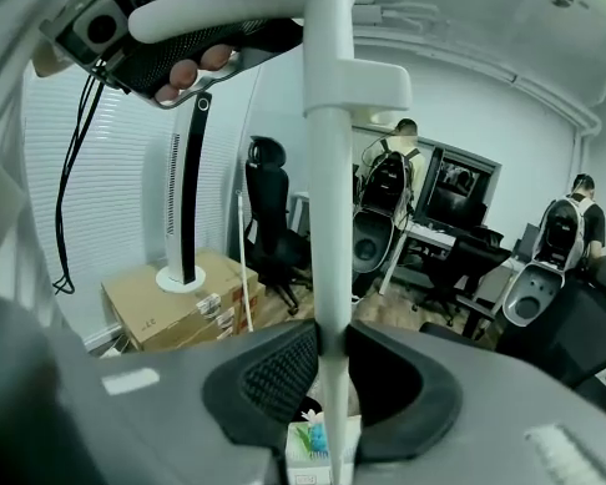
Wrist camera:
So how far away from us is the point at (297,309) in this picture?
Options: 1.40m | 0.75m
1.40m
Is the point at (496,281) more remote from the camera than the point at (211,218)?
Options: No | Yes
Yes
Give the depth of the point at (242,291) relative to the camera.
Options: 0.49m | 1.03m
1.03m
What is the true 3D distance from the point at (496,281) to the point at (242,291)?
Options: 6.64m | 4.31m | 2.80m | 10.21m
2.80m
